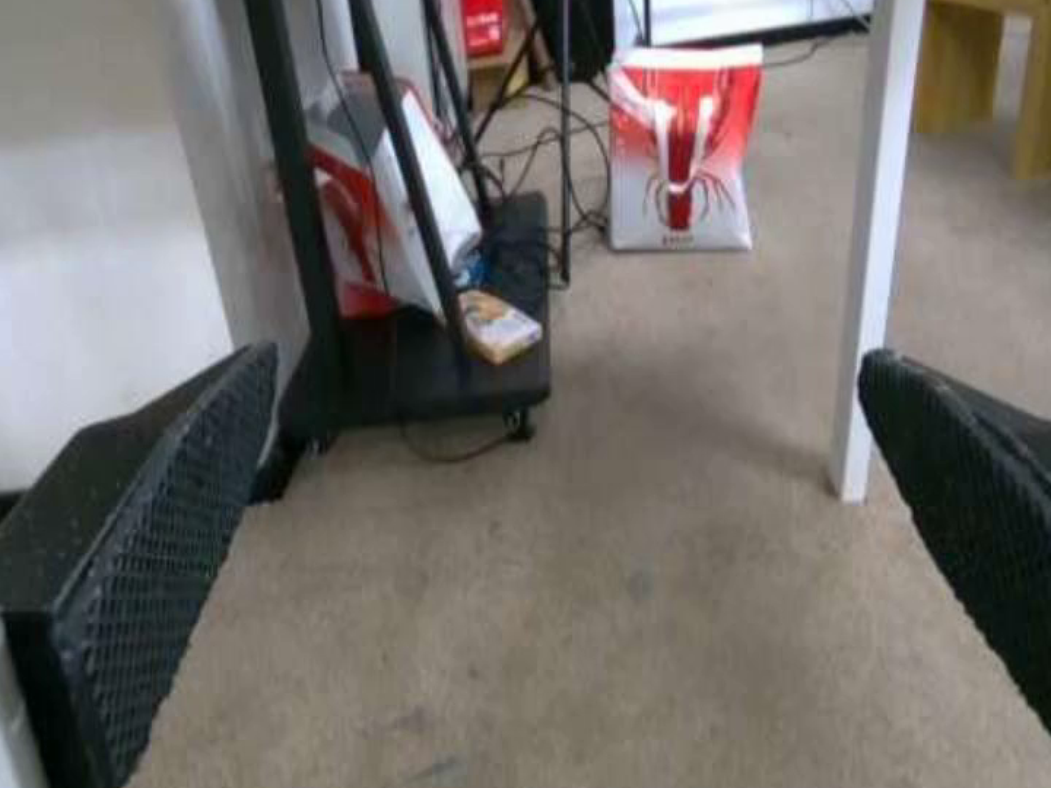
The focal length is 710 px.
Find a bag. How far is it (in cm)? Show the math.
Pixel: (679, 102)
Endpoints: (610, 147), (745, 147)
Size in the image = 745 - 610 = 135 px
True size: about 25.8 cm
Depth = focal length * true size / size in the image = 710 * 25.8 / 135 = 135.7 cm
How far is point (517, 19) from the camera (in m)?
2.657
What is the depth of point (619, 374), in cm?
116.4
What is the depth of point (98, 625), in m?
0.068
